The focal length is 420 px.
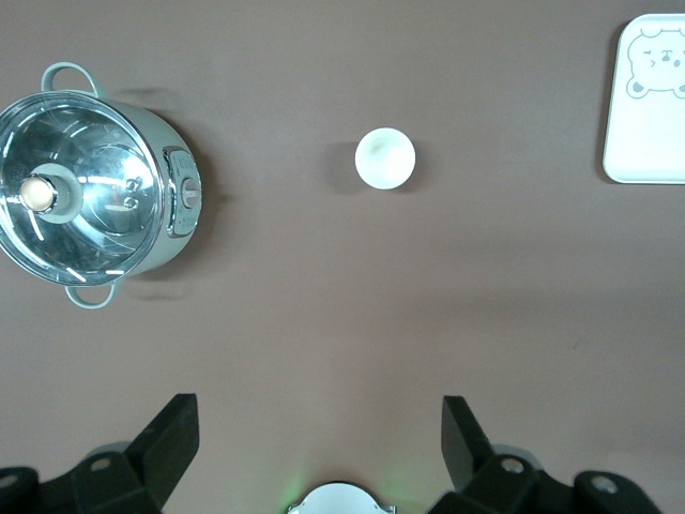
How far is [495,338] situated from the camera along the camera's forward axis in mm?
654

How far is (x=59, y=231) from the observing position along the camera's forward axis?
0.560 metres

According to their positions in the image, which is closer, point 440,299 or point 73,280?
point 73,280

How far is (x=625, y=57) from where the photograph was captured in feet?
1.851

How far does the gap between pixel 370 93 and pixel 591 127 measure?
0.319 m

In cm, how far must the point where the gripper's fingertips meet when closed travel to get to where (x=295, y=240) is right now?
49.3

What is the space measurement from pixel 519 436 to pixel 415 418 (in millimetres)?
174

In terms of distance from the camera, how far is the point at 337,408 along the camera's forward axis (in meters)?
0.691

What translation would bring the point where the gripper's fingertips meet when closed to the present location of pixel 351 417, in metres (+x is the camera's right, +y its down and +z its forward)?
(0.020, 0.198, 0.529)

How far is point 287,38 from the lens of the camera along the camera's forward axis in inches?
23.19

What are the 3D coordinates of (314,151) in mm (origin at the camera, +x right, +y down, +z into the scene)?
(-47, -163, 616)

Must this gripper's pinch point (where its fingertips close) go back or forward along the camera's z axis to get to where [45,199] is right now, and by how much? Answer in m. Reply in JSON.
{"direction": "forward", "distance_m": 0.293}

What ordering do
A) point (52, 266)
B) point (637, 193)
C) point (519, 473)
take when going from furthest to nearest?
1. point (637, 193)
2. point (52, 266)
3. point (519, 473)

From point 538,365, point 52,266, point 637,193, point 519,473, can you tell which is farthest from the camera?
point 538,365

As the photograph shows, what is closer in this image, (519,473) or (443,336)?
(519,473)

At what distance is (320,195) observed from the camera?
0.628 meters

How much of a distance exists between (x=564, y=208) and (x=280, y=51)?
1.551 feet

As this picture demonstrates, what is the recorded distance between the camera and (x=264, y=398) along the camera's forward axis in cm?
69.6

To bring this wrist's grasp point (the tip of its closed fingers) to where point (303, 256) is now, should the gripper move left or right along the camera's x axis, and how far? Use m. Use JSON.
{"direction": "left", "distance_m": 0.056}

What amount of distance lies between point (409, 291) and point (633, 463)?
0.473m

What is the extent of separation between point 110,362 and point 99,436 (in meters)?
0.146

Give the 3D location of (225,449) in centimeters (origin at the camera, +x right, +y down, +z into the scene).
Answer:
(-21.0, 32.7, 71.8)

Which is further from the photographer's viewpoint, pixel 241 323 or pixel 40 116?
pixel 241 323

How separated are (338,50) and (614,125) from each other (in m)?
0.404

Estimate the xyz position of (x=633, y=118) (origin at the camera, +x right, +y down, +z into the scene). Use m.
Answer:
(0.403, -0.201, 0.577)

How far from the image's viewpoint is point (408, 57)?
584 millimetres

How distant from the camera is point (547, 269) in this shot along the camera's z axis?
629mm
